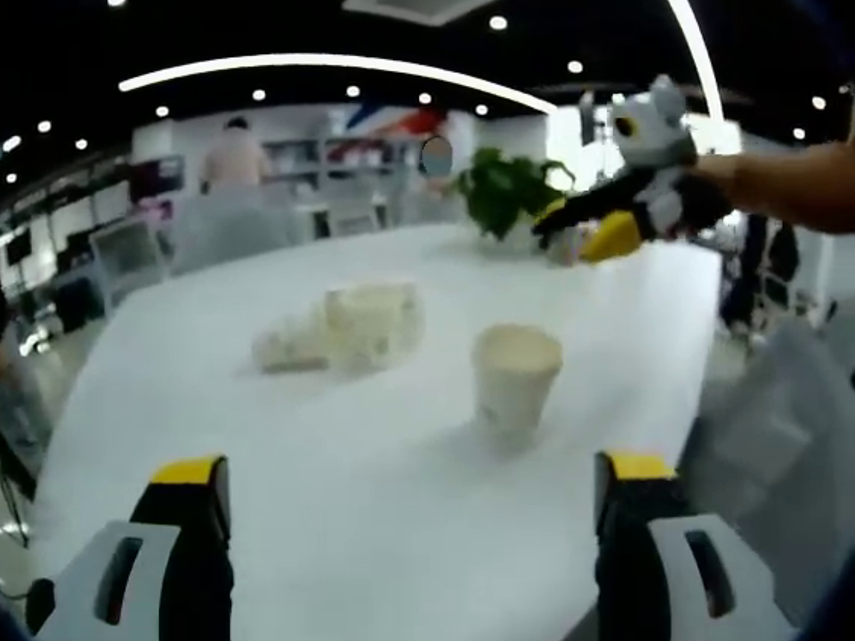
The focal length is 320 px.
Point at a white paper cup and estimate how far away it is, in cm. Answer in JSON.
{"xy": [503, 378], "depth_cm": 20.8}
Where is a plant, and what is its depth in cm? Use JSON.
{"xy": [503, 189], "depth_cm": 69.8}
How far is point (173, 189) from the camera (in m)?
2.204
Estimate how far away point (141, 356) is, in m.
0.413
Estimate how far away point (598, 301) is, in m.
0.536
